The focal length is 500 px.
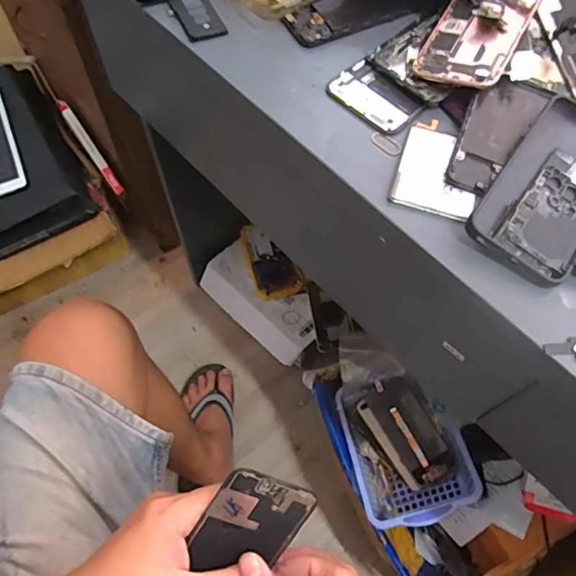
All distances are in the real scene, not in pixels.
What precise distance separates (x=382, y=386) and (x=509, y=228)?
1.653ft

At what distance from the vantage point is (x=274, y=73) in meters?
0.408

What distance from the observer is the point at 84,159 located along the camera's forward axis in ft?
3.354

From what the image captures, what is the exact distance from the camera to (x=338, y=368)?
2.641ft

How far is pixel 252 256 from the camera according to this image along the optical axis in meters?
1.031

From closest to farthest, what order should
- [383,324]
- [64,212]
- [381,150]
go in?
[381,150] < [383,324] < [64,212]

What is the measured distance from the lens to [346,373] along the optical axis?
81.6cm

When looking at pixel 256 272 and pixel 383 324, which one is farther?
pixel 256 272

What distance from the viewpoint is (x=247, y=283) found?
3.378ft

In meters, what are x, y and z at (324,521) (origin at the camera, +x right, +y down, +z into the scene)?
(0.069, 0.438, 0.921)

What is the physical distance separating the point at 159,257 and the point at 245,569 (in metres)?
0.931

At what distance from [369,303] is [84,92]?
2.030 ft

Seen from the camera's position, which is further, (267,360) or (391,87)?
(267,360)

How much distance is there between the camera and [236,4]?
1.438ft

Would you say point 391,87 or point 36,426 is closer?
point 391,87

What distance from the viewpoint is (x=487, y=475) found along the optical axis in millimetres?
747

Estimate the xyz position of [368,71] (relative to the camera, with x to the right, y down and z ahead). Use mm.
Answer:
(65, -173, 408)

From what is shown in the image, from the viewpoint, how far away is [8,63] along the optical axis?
104.5cm

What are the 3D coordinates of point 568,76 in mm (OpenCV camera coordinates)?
(217, -163, 390)

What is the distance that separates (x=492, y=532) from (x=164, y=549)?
0.576 meters

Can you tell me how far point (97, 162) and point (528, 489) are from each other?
3.016 ft

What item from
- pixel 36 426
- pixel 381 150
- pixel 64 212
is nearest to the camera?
pixel 381 150
